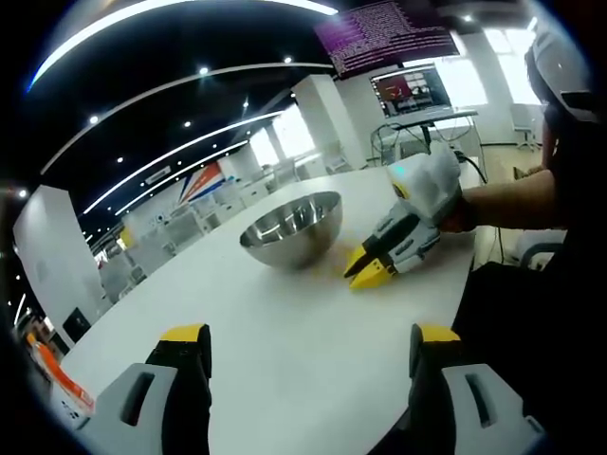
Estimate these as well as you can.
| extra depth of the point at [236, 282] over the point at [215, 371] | 21.0 centimeters |
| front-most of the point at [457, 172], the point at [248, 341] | The point at [457, 172] |
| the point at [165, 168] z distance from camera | 475.2 centimeters |
